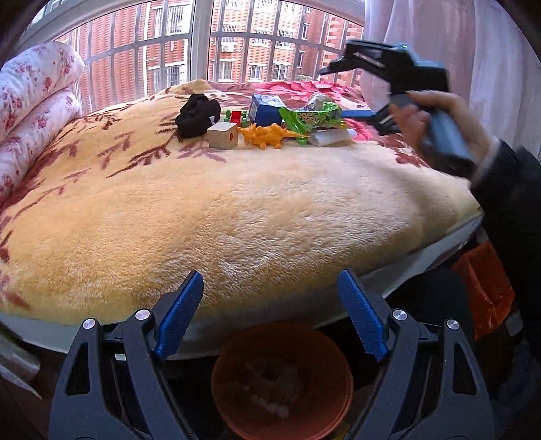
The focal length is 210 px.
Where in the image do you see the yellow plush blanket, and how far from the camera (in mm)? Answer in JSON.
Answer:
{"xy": [236, 210], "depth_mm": 162}

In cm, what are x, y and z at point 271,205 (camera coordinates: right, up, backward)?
(-0.1, 1.2, -17.1)

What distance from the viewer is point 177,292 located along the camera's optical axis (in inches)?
3.58

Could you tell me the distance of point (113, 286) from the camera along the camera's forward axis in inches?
4.34

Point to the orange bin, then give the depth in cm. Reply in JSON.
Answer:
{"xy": [282, 381], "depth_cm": 41.6}

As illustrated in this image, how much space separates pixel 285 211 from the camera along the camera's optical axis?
16.9cm

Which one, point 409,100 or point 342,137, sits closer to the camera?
point 409,100

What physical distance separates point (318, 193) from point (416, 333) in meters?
0.151

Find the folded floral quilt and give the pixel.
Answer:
(34,98)

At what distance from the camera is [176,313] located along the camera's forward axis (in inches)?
3.13

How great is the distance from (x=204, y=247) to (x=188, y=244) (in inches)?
0.45

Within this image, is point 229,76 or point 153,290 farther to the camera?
point 229,76

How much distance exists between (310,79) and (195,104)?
2.307 ft

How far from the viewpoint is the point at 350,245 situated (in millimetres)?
167

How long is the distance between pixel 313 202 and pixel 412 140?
13.0cm

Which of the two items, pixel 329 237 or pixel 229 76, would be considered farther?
pixel 229 76

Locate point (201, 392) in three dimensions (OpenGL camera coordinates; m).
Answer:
(-0.161, -0.387, -0.329)

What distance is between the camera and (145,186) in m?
0.183

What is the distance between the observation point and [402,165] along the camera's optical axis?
0.987ft

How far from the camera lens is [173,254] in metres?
0.133
